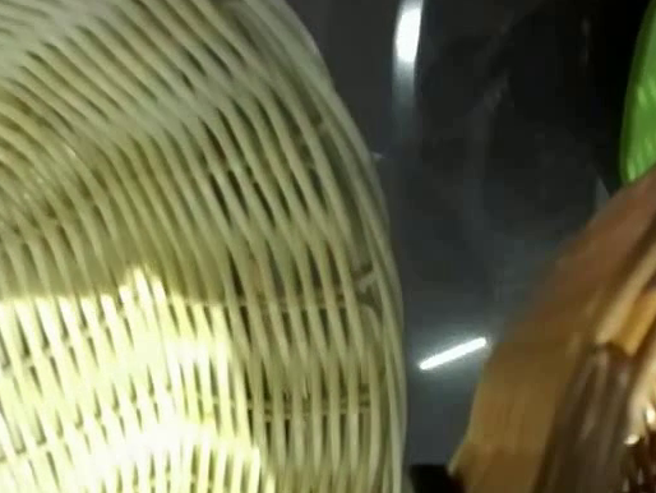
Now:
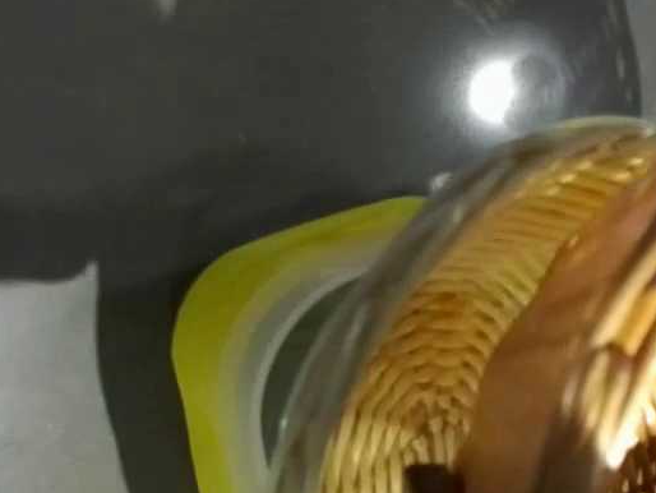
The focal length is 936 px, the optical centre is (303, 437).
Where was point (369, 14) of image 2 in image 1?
out of view
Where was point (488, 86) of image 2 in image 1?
out of view
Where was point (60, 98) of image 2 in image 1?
out of view
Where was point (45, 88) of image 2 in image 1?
out of view
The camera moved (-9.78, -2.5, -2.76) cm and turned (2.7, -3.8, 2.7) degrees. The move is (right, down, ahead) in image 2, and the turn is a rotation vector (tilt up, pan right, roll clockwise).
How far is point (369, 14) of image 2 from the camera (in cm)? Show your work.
In image 1: out of view, so can't triangulate
Depth ≈ 25.6 cm
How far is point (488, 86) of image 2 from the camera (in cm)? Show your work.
In image 1: out of view, so can't triangulate
Depth ≈ 28.1 cm
